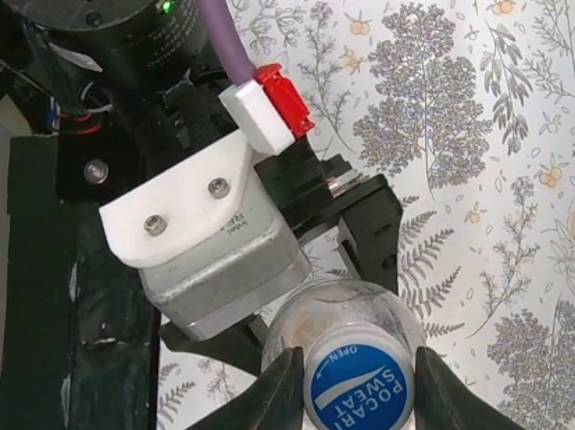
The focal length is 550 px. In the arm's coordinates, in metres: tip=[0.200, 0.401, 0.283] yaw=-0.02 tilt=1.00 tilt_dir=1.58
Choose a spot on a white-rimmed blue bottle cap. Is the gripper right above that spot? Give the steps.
White-rimmed blue bottle cap: at (360, 371)
Where the gripper would land: (360, 360)
Error right in the image ≈ 0.001 m
Error up in the image ≈ -0.002 m
Image right, in the arm's axes = (cos(yaw), sin(yaw)) = (cos(-0.02), sin(-0.02)) = (1.000, -0.020)
Image up, in the arm's axes = (-sin(yaw), cos(yaw)) = (0.020, 1.000)
Move = error right · image right + error up · image up = 0.001 · (1.000, -0.020) + (-0.002) · (0.020, 1.000) = (0.001, -0.002) m
Goal = tip + move = (0.200, 0.401) + (0.001, -0.002) = (0.201, 0.399) m
Length of the move = √(0.001² + (-0.002)²) = 0.002 m
Lined up (within 0.02 m)? 0.002 < 0.02, so yes
